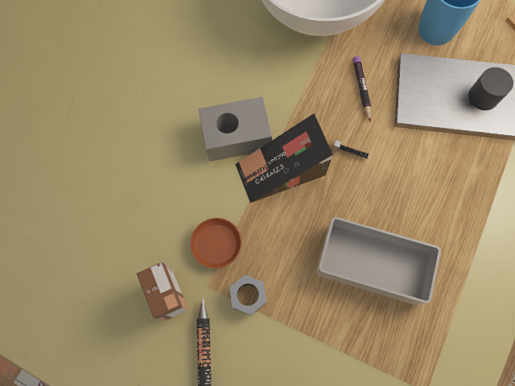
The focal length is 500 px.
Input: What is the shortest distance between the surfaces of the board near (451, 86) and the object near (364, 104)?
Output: 3.1 centimetres
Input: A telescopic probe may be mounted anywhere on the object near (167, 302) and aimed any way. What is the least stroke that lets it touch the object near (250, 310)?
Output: 5.1 centimetres
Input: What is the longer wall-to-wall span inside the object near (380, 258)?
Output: 11.9 centimetres
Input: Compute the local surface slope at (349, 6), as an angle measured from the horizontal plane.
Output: 44 deg
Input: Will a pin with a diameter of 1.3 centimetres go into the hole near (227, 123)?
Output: Yes
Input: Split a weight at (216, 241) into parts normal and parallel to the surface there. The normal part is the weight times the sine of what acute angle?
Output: 90 deg
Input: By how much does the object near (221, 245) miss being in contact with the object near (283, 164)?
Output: 3.6 centimetres
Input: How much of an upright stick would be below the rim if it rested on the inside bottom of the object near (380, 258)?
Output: 3.2 centimetres
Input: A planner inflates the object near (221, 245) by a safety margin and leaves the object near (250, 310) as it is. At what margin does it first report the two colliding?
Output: 2.2 centimetres
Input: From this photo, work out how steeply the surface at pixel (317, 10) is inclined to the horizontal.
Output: 0 deg
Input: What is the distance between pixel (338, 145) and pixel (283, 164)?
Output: 7.9 centimetres
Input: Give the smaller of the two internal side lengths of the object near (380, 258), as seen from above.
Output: 6.0 centimetres
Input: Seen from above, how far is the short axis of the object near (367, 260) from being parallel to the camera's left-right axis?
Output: 70 deg
